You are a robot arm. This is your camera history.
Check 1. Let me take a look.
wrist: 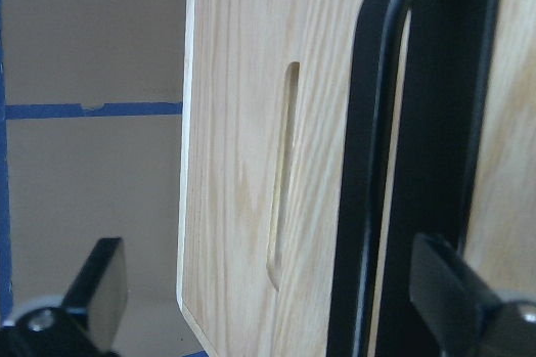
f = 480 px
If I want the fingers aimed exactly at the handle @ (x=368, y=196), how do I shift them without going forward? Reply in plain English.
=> That's 2.8 centimeters to the right and 2.5 centimeters up.
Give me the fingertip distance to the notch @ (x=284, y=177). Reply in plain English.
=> About 9.4 centimeters straight-line.
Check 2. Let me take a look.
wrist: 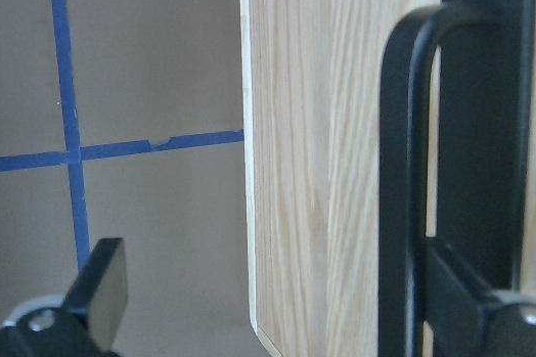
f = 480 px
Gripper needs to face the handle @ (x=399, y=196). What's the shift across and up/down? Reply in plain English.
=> I'd say 3.6 centimeters to the right and 2.6 centimeters up.
